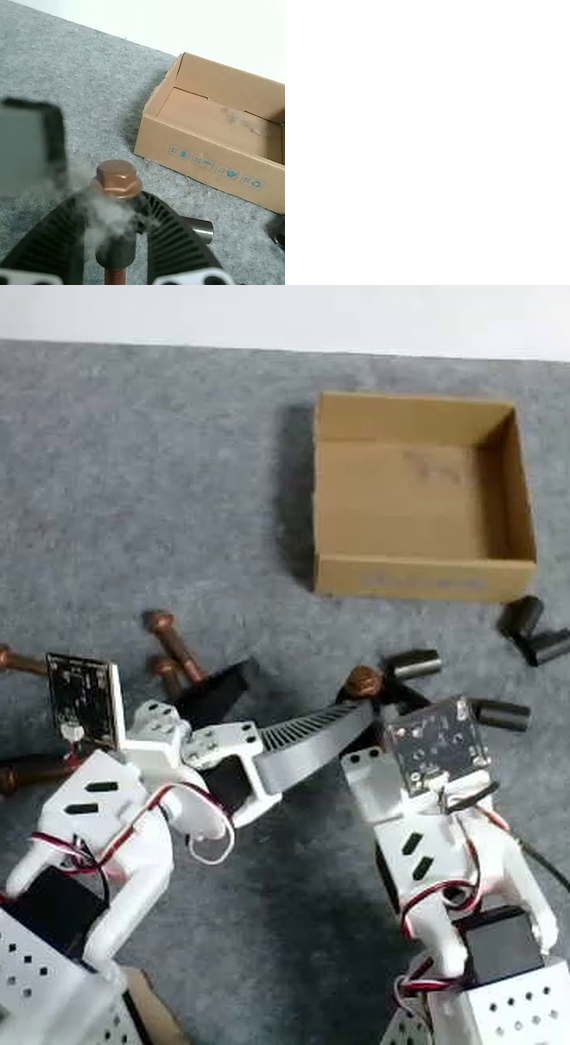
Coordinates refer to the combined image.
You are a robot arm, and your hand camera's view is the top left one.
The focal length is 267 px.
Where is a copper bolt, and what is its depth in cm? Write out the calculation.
Position in the image: (117, 179)
Opposite edges: (108, 160), (128, 199)
Apparent span = √((128 - 108)² + (199 - 160)²) = 44 px
True span ≈ 1.7 cm
Depth = focal length × true span / apparent span = 267 × 1.7 / 44 = 10.3 cm
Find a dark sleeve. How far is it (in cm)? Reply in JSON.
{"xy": [116, 250], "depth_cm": 10.7}
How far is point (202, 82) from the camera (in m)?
0.354
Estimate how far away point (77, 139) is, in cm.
27.4
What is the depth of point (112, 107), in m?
0.324
